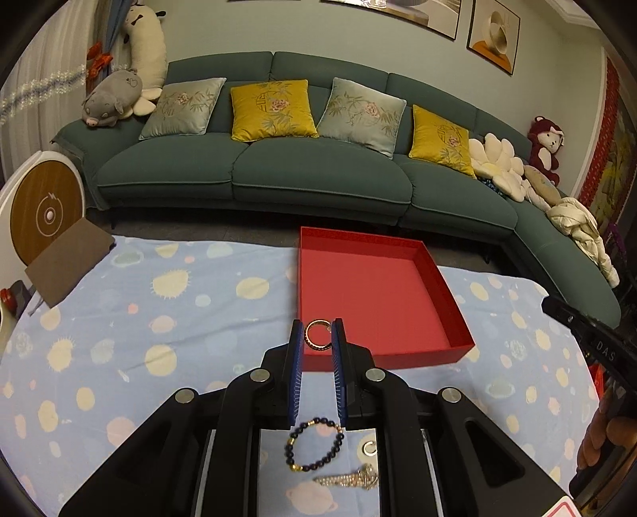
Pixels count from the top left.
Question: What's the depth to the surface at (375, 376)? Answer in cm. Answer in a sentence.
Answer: The z-distance from the camera to the surface at (375, 376) is 7.2 cm.

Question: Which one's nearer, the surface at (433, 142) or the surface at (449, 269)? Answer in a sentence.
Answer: Between the surface at (433, 142) and the surface at (449, 269), the one closer to the camera is the surface at (449, 269).

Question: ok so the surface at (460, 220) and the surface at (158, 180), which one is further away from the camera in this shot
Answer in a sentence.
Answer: Of the surface at (460, 220) and the surface at (158, 180), the one farther from the camera is the surface at (460, 220).

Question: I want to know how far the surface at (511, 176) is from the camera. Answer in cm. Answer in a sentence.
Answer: The distance between the camera and the surface at (511, 176) comes out to 121.4 cm.

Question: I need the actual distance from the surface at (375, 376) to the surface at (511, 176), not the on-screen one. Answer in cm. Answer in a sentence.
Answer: The straight-line distance between the surface at (375, 376) and the surface at (511, 176) is 183.8 cm.

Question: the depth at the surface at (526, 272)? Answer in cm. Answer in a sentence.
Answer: The surface at (526, 272) lies at roughly 93.7 cm from the camera.

